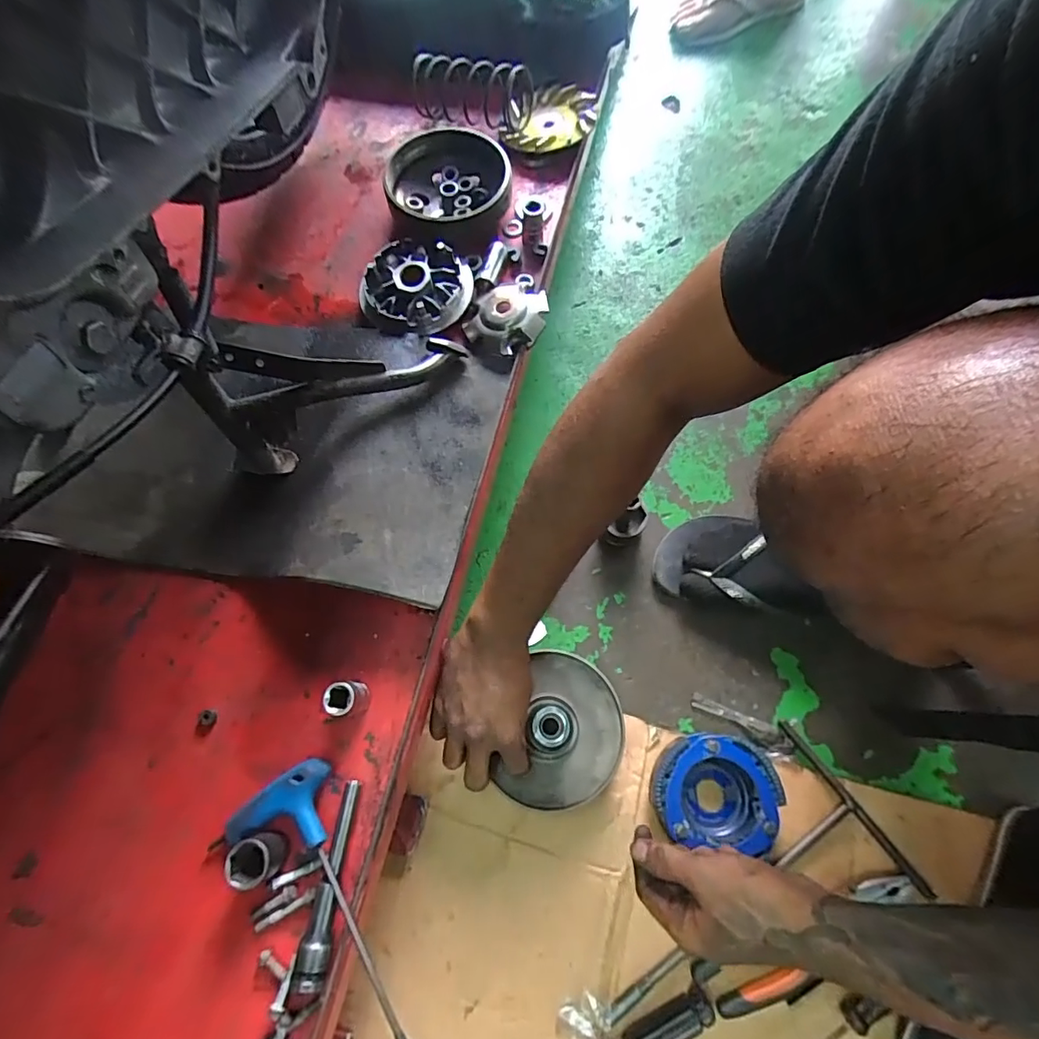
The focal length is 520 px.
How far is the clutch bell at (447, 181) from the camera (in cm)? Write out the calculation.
Endpoints: (383, 175), (511, 174)
Real span ≈ 13.9 cm
Apparent span = √((511 - 383)² + (175 - 174)²) = 128 px
Distance = focal length · real span / apparent span = 520 · 13.9 / 128 = 56.5 cm
